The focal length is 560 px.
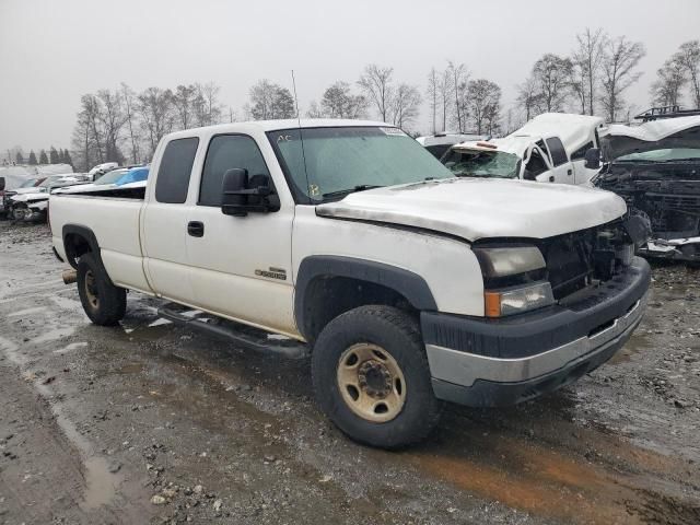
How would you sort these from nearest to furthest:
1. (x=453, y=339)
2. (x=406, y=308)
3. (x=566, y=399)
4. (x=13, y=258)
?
(x=453, y=339) < (x=406, y=308) < (x=566, y=399) < (x=13, y=258)

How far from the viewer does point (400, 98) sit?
5497 centimetres

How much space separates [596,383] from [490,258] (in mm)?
2092

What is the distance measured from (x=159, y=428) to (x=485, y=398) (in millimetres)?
2184

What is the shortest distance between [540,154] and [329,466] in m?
9.52

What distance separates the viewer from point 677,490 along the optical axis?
2.79m

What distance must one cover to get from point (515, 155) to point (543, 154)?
1.04 meters

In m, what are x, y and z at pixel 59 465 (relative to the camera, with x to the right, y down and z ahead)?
(-1.70, 1.19, 3.31)

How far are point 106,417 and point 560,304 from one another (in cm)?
307

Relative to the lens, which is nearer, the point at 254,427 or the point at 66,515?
the point at 66,515

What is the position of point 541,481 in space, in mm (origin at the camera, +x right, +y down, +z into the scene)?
(993, 1134, 2922)

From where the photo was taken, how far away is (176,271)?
4539mm

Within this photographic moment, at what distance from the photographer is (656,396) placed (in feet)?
12.8

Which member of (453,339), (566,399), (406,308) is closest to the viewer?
(453,339)

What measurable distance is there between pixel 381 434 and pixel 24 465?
2110 millimetres

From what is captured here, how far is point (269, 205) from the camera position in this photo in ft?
11.8

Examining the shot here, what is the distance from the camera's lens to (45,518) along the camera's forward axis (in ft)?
9.20

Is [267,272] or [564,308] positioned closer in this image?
[564,308]

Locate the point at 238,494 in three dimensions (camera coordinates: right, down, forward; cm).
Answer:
(-57, 120, 292)

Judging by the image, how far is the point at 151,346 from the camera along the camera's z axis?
5.48 m

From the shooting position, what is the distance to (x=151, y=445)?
3471mm

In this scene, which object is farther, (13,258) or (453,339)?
(13,258)

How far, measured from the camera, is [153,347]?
5.45 metres
